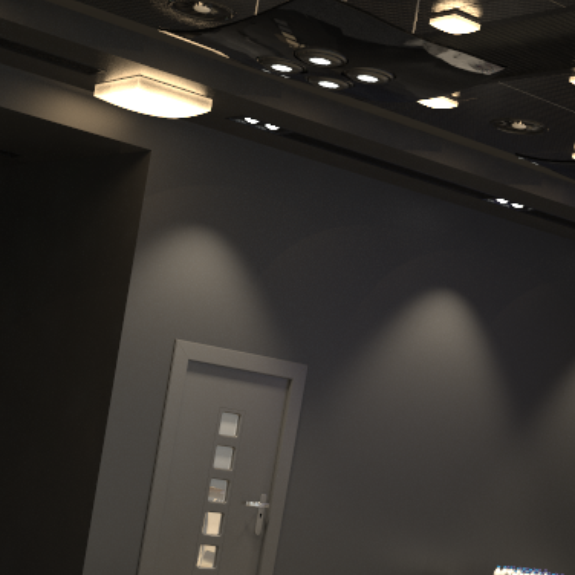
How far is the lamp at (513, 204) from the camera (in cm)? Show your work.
Edge pixels: (491, 197), (530, 209)
True size ≈ 29.0 cm
Size in pixels = √((530 − 491)² + (209 − 197)²) = 41 px
Focal length ≈ 1360 px
Depth = focal length × true size ÷ size in pixels = 1360 × 29.0 ÷ 41 = 962.0 cm
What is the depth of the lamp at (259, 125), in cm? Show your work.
Edge pixels: (235, 117), (278, 130)
True size ≈ 27.8 cm
Size in pixels = √((278 − 235)² + (130 − 117)²) = 45 px
Depth = focal length × true size ÷ size in pixels = 1360 × 27.8 ÷ 45 = 840.2 cm
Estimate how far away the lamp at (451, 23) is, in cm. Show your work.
Edge pixels: (429, 23), (480, 23)
True size ≈ 22.6 cm
Size in pixels = 480 − 429 = 51 px
Depth = focal length × true size ÷ size in pixels = 1360 × 22.6 ÷ 51 = 602.7 cm
